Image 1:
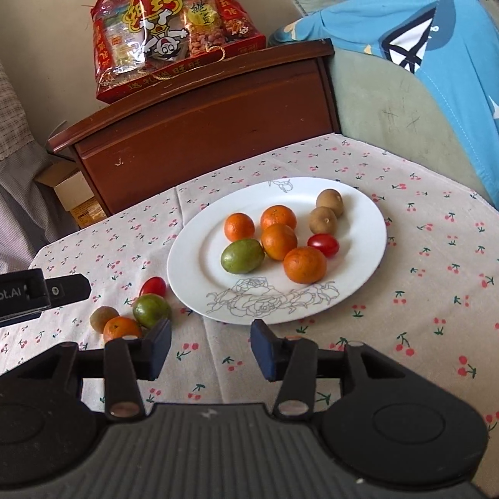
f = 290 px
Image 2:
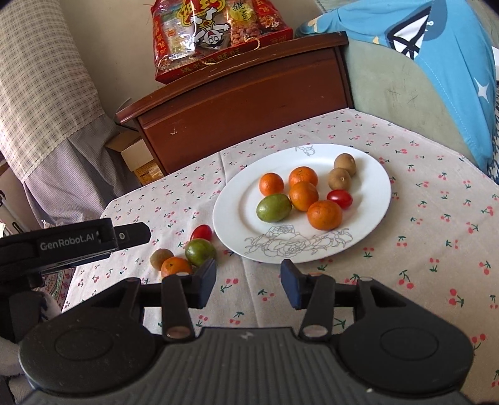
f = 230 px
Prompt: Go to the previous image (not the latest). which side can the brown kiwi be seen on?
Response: right

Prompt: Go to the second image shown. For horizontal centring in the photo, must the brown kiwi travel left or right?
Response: left

